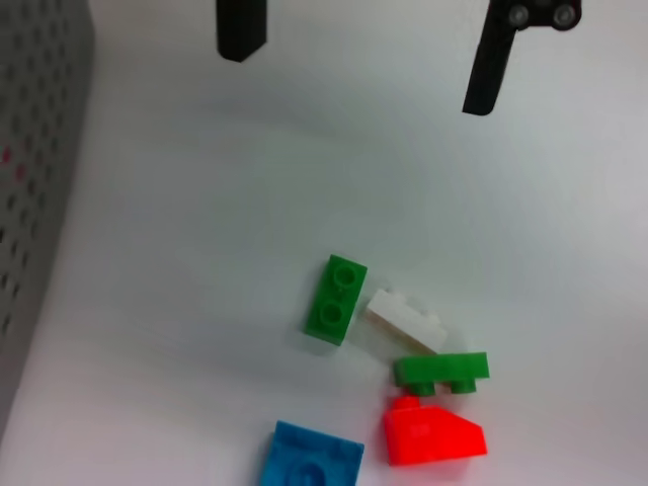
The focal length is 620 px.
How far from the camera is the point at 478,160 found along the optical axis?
0.27 m

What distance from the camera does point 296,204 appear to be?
0.819 ft

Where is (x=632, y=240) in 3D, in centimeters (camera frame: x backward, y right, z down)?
(-26.3, 13.3, -0.3)

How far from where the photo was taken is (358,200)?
0.25 m

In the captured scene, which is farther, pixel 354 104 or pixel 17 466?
pixel 354 104

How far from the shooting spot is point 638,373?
0.807 ft

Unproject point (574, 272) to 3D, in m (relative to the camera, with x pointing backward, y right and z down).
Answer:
(-0.256, 0.106, 0.011)

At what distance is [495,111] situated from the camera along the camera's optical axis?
0.28 metres

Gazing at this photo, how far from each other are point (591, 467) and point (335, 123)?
168 mm

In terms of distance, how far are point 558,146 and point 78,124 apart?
19.9cm

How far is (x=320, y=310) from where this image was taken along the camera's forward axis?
22.6 centimetres

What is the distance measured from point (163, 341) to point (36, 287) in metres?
0.05

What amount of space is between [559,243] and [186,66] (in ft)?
0.57

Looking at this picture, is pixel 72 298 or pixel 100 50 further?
pixel 100 50

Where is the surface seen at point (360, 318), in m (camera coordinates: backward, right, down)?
(-0.239, 0.017, 0.028)

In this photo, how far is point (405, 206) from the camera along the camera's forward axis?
25.6 centimetres

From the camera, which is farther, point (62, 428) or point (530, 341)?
point (530, 341)

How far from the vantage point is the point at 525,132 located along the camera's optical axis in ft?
0.90

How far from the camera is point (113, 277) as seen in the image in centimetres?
23.1

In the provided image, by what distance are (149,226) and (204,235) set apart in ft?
0.07

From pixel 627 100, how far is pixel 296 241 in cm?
16.9
